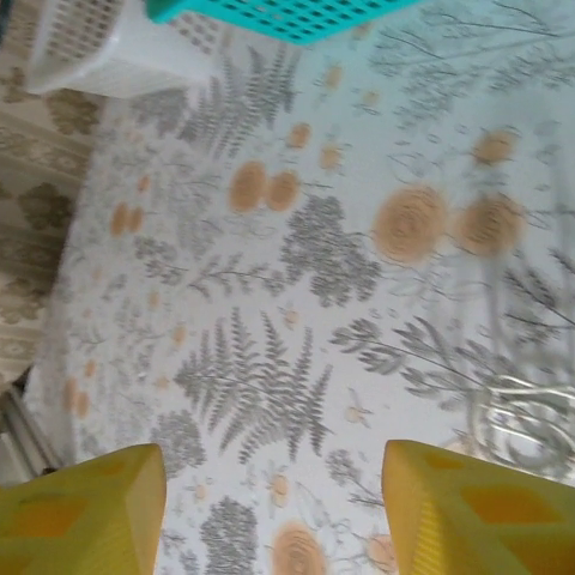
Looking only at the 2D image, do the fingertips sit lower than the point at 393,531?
No.
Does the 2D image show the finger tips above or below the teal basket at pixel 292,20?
The finger tips appear below the teal basket at pixel 292,20 in the 2D image.
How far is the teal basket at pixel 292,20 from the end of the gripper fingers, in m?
Distance is 0.283 metres.
